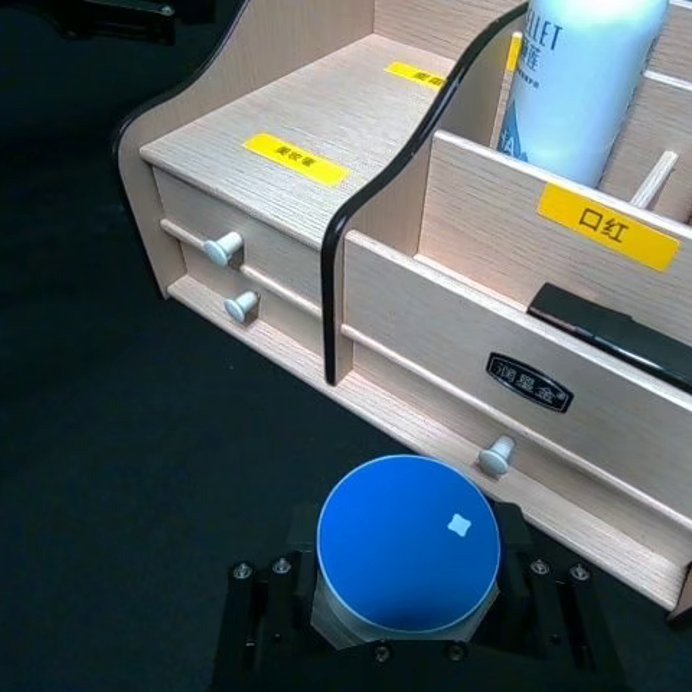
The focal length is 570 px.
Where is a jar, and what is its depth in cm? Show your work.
Position in the image: (408, 545)
Edge pixels: (316, 548), (499, 560)
Apparent span = sqrt((499 - 316)^2 + (560 - 548)^2) = 183 px
Actual span: about 4.8 cm
Depth = focal length * actual span / apparent span = 570 * 4.8 / 183 = 15.0 cm
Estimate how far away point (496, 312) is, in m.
0.178
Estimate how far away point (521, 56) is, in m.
0.197
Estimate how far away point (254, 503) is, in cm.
22.7
